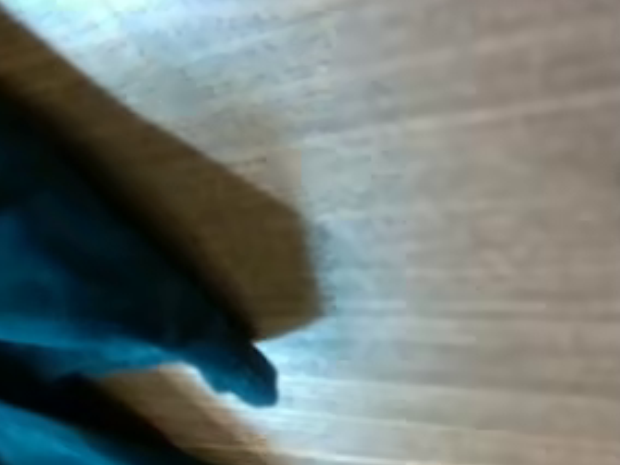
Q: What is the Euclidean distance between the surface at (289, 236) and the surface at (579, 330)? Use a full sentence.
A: distance from the surface at (289, 236) to the surface at (579, 330) is roughly 62 millimeters
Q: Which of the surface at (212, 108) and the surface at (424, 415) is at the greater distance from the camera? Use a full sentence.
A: Between the surface at (212, 108) and the surface at (424, 415), the one lying at greater depth is the surface at (424, 415).
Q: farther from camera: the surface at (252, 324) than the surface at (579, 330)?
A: yes
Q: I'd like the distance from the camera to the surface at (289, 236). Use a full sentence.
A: In camera coordinates, the surface at (289, 236) has a depth of 160 millimeters.
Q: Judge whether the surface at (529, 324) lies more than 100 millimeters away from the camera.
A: yes
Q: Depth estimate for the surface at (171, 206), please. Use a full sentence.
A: Measured from the camera, the surface at (171, 206) is 166 millimeters away.
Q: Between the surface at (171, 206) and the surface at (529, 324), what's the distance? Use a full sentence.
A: The surface at (171, 206) and the surface at (529, 324) are 82 millimeters apart.
